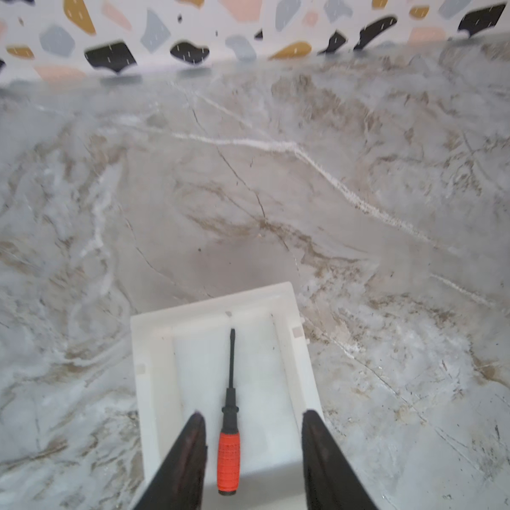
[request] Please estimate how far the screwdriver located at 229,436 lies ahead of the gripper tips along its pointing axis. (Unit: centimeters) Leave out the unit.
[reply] 9.4
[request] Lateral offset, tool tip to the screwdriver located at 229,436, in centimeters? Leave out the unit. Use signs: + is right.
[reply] -1.9
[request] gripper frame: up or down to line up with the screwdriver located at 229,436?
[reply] down
